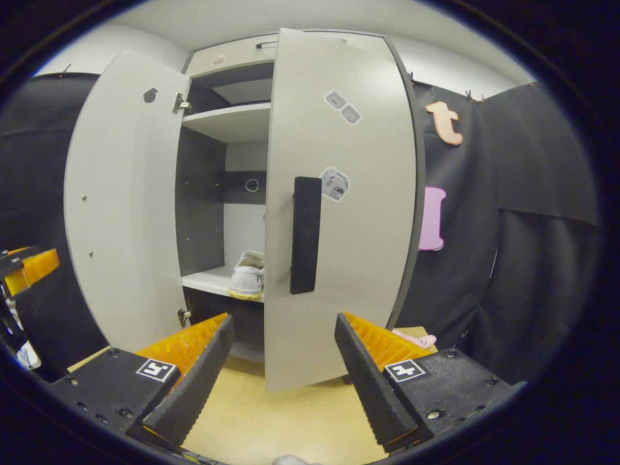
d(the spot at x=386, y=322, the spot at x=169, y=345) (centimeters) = 39.5
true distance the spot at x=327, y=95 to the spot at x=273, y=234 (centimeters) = 25.0
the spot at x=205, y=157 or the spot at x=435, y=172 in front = spot at x=205, y=157
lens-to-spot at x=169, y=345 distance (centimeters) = 8.0
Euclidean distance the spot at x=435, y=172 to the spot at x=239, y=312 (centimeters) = 100.5
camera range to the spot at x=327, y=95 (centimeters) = 25.5
